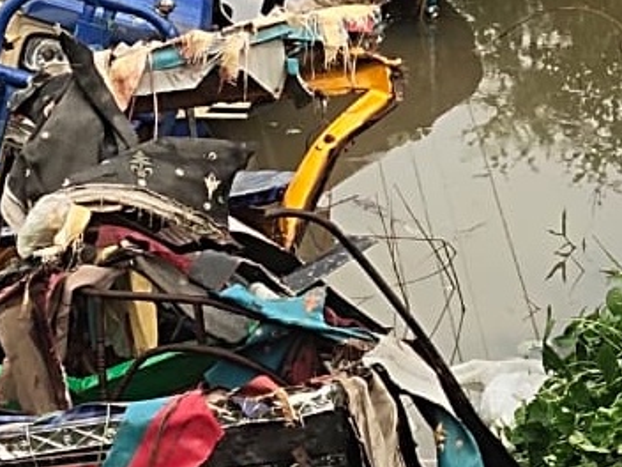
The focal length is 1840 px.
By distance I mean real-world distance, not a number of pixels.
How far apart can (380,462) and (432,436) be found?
70.0 inches

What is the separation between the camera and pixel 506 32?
11.5m

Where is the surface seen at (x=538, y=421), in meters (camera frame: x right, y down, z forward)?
(0.81, 0.67, 6.60)

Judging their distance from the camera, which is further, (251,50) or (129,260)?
(251,50)

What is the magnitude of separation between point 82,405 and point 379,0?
5.09 m

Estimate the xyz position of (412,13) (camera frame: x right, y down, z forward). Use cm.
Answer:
(63, -137, 1147)

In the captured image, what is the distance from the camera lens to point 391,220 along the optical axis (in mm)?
9409

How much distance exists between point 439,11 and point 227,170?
5.48 metres

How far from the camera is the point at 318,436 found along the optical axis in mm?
5402

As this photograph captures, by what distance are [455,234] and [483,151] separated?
3.66 feet

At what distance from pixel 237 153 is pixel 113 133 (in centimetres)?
75

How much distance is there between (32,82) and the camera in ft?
26.7

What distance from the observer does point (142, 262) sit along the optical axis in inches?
230

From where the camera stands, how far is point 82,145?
699cm

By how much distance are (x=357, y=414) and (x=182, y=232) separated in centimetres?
101

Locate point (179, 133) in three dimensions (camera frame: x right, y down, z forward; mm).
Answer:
(-660, -500, 9193)

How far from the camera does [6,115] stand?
29.6ft

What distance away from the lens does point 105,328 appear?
607 cm

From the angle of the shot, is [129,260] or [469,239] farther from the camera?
[469,239]

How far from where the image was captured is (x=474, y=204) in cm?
955
